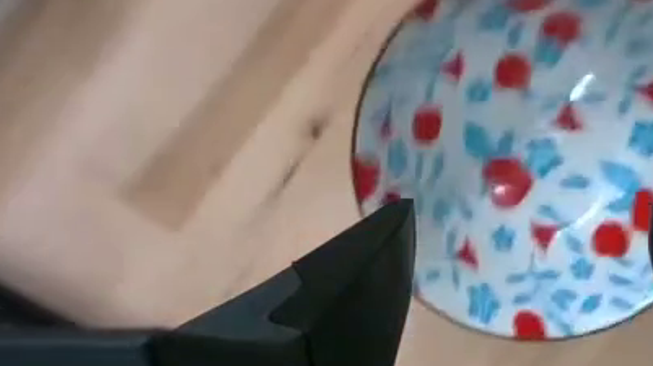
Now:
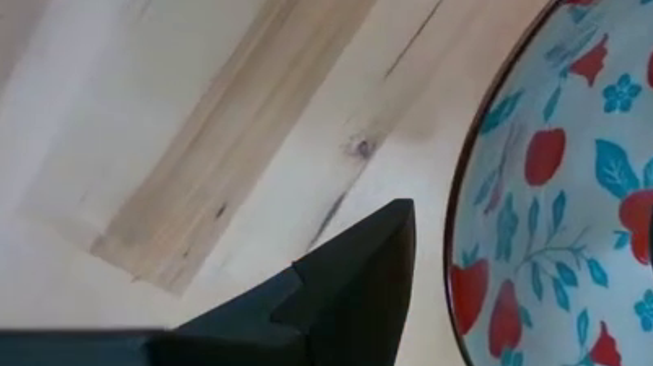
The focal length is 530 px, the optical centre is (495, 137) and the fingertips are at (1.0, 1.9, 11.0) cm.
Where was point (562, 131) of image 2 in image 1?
[440, 115]
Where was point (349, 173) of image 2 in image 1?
[304, 147]
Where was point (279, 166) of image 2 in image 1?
[257, 141]
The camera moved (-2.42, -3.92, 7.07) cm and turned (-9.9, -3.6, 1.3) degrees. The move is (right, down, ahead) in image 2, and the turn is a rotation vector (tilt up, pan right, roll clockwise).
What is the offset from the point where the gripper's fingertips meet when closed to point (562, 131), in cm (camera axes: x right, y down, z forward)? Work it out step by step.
In image 1: (440, 115)
Lens distortion: small
Without the rotation = (440, 115) rotated by (9.9, 3.6, -1.3) degrees = (471, 23)
Parallax in y = 23 − 131 = -108 px
Pixels from centre = 23 − 137 = -114 px
Depth = (focal length × move down − pixels from centre × move ahead) ÷ parallax = (530 × (-3.92) − (-114) × 7.07) ÷ (-108) = (-2077.6 − (-805.98)) ÷ (-108) = -1271.62 ÷ (-108) = 11.8 cm
Right of the camera = (x − centre x) × depth ÷ focal length = (562 − 495) × 11.8 ÷ 530 = 1.5 cm
Down from the camera = (y − centre y) × depth ÷ focal length = (131 − 137) × 11.8 ÷ 530 = -0.1 cm
From the fingertips = (right, down, depth) − fingertips = (1.5, -0.1, 11.8) − (1.0, 1.9, 11.0) = (0.5, -2.0, 0.8) cm
Between the fingers? maybe
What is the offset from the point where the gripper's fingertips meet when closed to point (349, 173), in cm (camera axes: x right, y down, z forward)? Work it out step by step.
In image 1: (304, 147)
Lens distortion: small
Without the rotation = (304, 147) rotated by (9.9, 3.6, -1.3) degrees = (338, 59)
Parallax in y = 59 − 173 = -114 px
Pixels from centre = 59 − 137 = -78 px
Depth = (focal length × move down − pixels from centre × move ahead) ÷ parallax = (530 × (-3.92) − (-78) × 7.07) ÷ (-114) = (-2077.6 − (-551.46)) ÷ (-114) = -1526.14 ÷ (-114) = 13.4 cm
Right of the camera = (x − centre x) × depth ÷ focal length = (349 − 495) × 13.4 ÷ 530 = -3.7 cm
Down from the camera = (y − centre y) × depth ÷ focal length = (173 − 137) × 13.4 ÷ 530 = 0.9 cm
From the fingertips = (right, down, depth) − fingertips = (-3.7, 0.9, 13.4) − (1.0, 1.9, 11.0) = (-4.7, -1.0, 2.4) cm
Between the fingers? no
